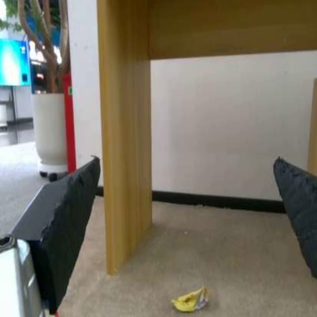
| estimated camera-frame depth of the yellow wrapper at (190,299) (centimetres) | 73 |
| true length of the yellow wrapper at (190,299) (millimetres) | 102 |
